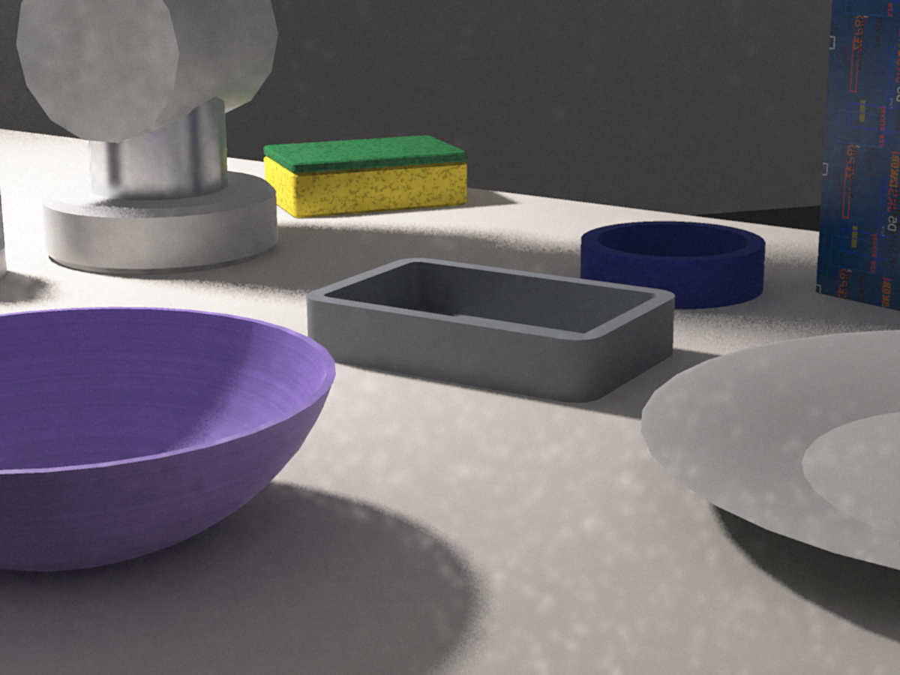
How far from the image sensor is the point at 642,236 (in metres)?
0.866

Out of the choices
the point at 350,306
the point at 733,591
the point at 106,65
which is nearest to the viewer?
the point at 733,591

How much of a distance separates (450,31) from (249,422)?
3263mm

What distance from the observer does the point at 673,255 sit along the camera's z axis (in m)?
0.870

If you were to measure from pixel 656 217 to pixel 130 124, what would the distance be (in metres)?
0.329

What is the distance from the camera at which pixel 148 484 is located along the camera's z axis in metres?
0.456

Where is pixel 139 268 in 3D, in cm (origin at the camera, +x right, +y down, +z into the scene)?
(-16.2, -3.6, 86.2)

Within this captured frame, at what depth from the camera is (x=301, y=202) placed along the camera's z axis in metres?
1.000

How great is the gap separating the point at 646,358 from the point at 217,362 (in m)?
0.195

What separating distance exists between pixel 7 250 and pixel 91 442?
0.367 m

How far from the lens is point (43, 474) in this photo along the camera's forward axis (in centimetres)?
44.3

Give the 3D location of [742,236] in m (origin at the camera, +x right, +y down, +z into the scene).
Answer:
(0.148, -0.051, 0.839)

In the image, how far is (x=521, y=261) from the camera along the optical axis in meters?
0.891

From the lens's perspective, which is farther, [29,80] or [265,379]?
[29,80]

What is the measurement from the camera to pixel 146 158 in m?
0.874

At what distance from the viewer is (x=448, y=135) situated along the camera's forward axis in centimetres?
381.5

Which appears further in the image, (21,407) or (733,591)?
(21,407)
